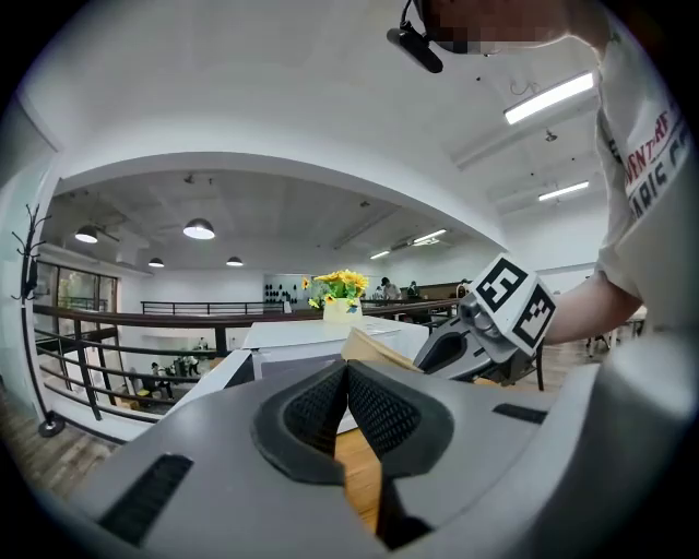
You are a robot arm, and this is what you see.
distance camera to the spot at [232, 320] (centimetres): 81.7
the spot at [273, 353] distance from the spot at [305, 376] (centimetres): 22.2
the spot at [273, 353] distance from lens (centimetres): 26.1
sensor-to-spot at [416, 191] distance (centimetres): 169.1
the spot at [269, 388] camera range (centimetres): 6.6
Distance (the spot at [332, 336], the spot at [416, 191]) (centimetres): 195.1
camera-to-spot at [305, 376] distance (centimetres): 8.2
